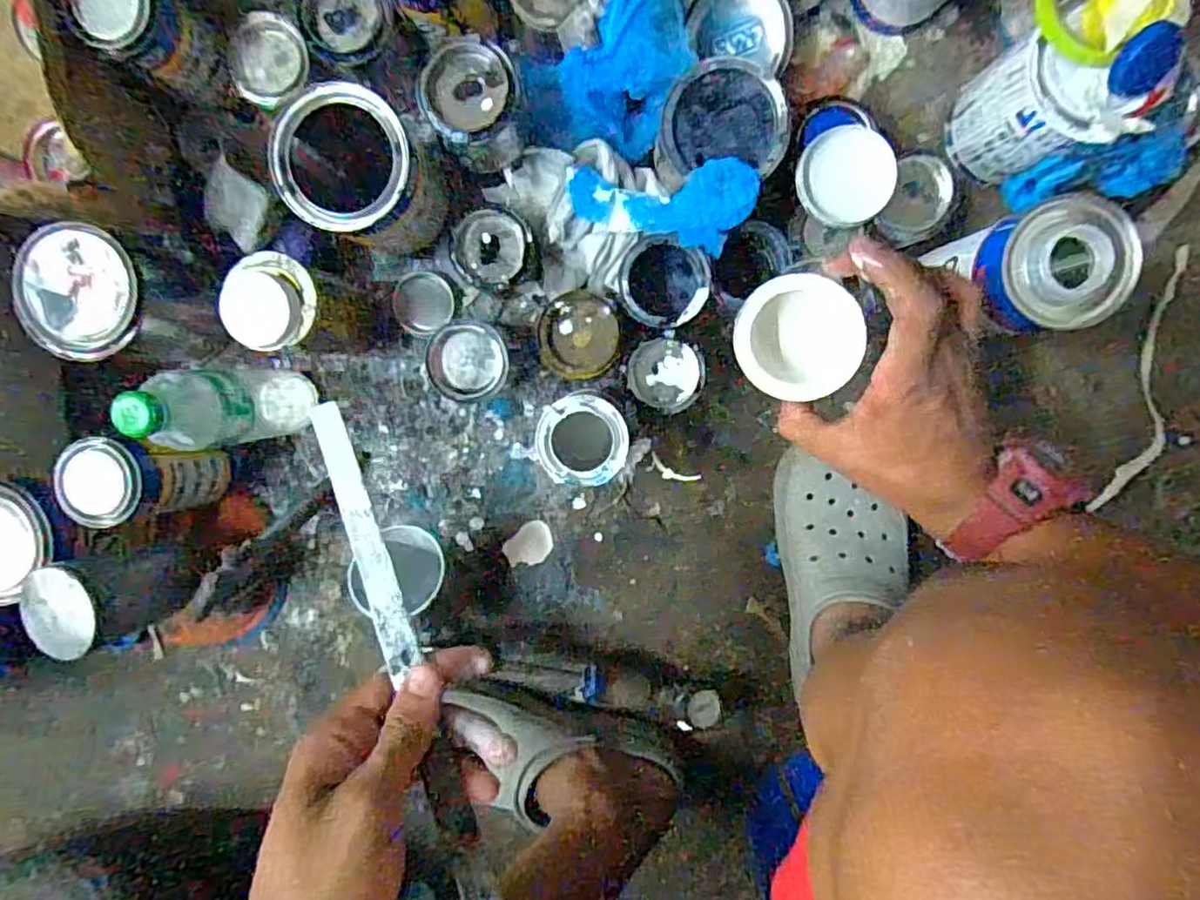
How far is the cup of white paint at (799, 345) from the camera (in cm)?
40.5
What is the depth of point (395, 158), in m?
0.494
